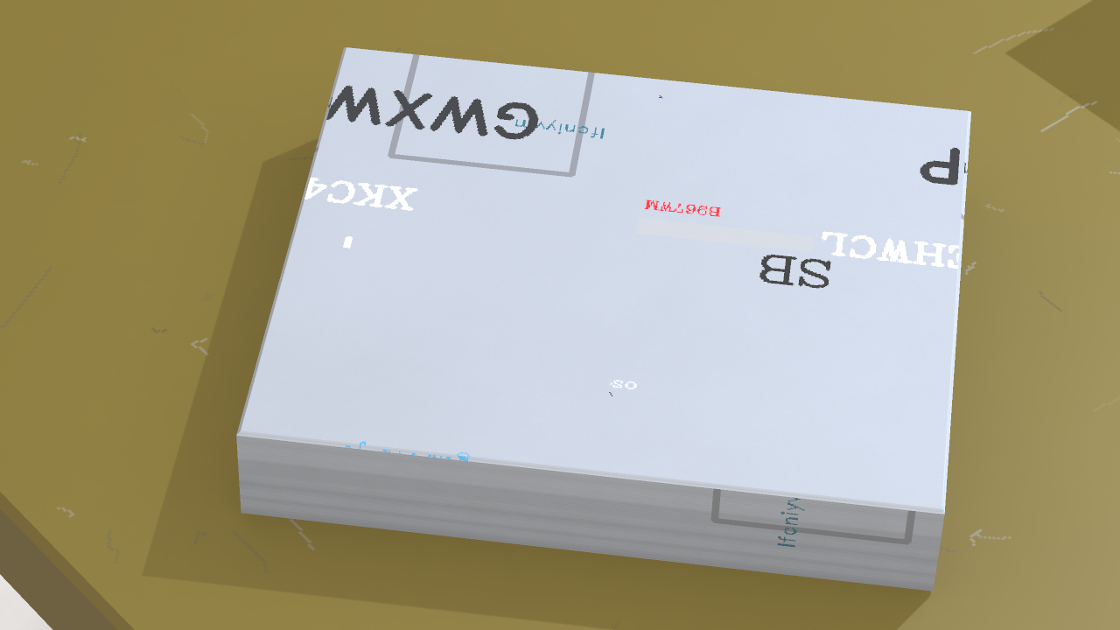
- the box z-depth (cm): 77.4
- width of the box (cm): 15.5
